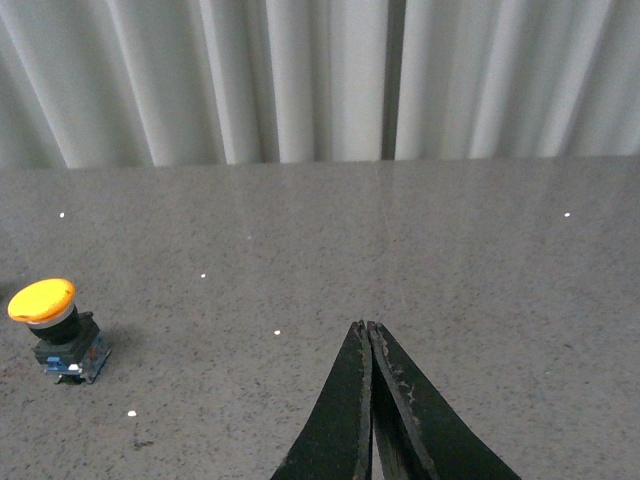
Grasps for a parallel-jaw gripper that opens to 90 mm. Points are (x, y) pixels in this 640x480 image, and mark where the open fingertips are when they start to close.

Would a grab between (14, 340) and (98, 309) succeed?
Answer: Yes

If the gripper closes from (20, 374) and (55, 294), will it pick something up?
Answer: Yes

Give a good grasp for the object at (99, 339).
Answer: [[8, 350], [101, 305]]

